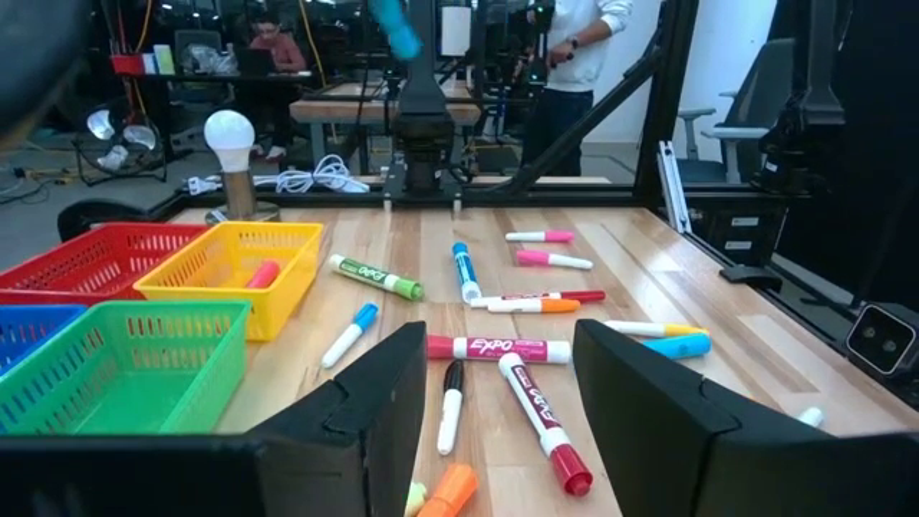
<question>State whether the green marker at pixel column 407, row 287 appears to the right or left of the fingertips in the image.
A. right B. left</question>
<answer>B</answer>
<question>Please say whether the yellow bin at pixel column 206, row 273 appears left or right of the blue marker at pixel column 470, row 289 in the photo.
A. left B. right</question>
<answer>A</answer>
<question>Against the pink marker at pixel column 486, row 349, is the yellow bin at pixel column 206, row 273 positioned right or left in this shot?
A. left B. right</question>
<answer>A</answer>
